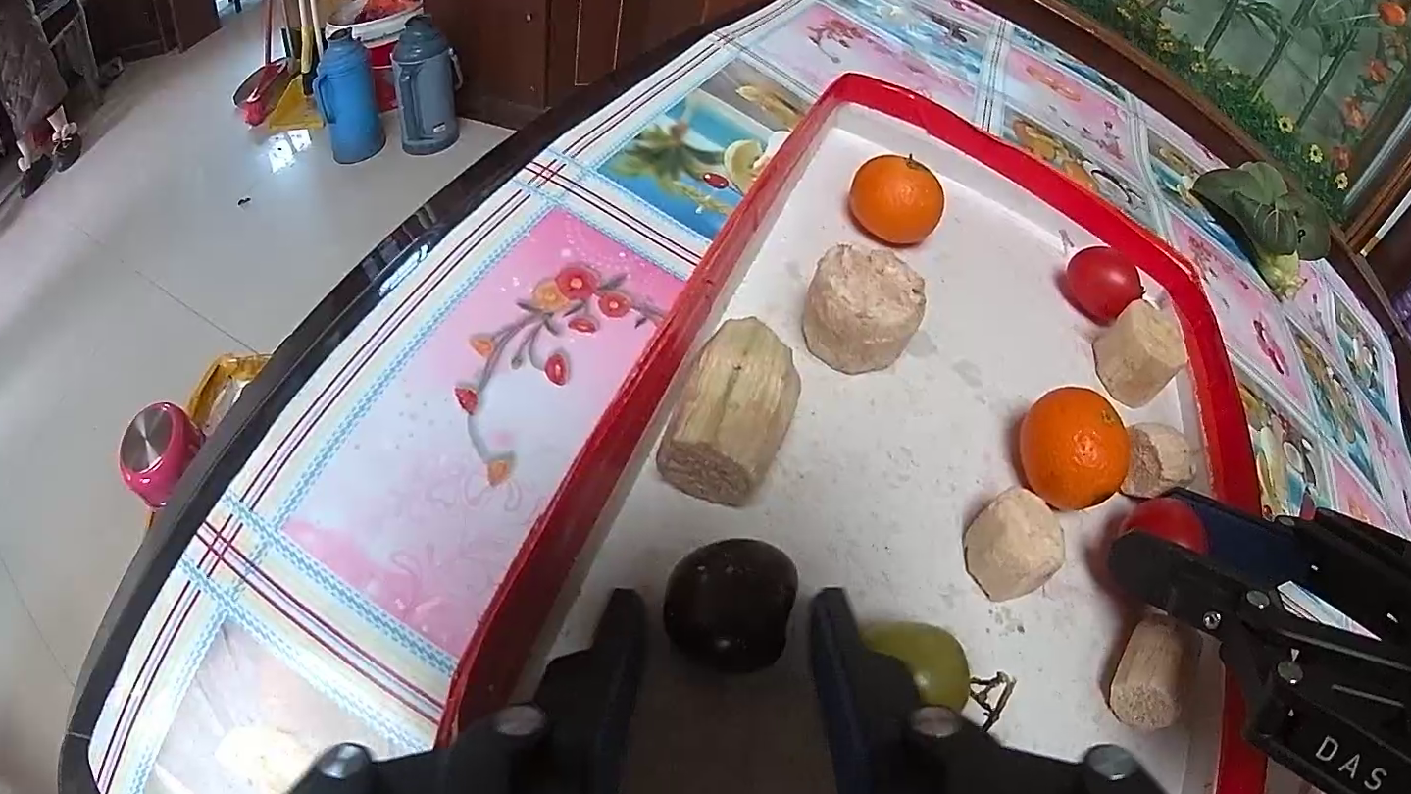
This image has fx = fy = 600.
Which direction, left or right in the image, do you nudge the larger orange located at <1073, 432> to move it nearer the dark round fruit located at <730, 600>? Answer in JSON.

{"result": "left"}

If the items were listed from top to bottom as they appear in the image, would the red tomato located at <1100, 277> come before the larger orange located at <1073, 432>? Answer in JSON.

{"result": "yes"}

To put the red tomato located at <1100, 277> at the image centre by turning the camera, should the camera turn left or right? Answer in JSON.

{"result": "right"}

Is a rightward sweep from the image centre the one that risks meeting the red tomato located at <1100, 277>? Answer in JSON.

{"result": "yes"}

Gust hitting the larger orange located at <1073, 432> on its outward-facing side: would it move right or left in the photo? Answer in JSON.

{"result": "left"}

